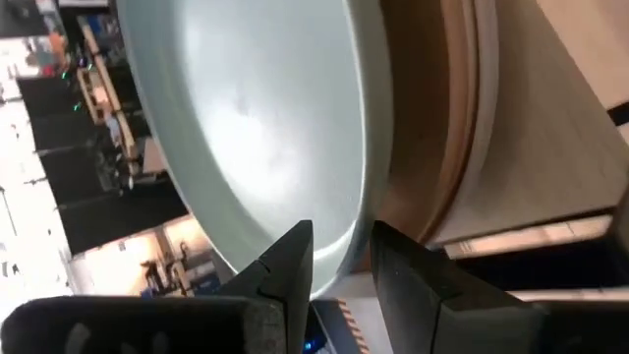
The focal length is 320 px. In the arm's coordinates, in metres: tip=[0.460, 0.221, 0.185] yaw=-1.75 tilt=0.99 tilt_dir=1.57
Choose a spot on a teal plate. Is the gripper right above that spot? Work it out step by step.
Teal plate: pixel (257, 129)
Going straight down, the gripper lands at: (417, 203)
Offset right in the image ≈ -0.093 m
Offset up in the image ≈ 0.009 m
Image right, in the arm's axes = (cos(yaw), sin(yaw)) = (cos(-1.75), sin(-1.75)) = (-0.178, -0.984)
Image up, in the arm's axes = (-sin(yaw), cos(yaw)) = (0.984, -0.178)
Move = offset right × image right + offset up × image up = -0.093 × (-0.178, -0.984) + 0.009 × (0.984, -0.178) = (0.025, 0.090) m
New position = tip + move = (0.460, 0.221) + (0.025, 0.090) = (0.485, 0.311) m
Distance to move = √(0.025² + 0.090²) = 0.093 m
Lined up (within 0.02 m)? 0.093 ≥ 0.02, so no
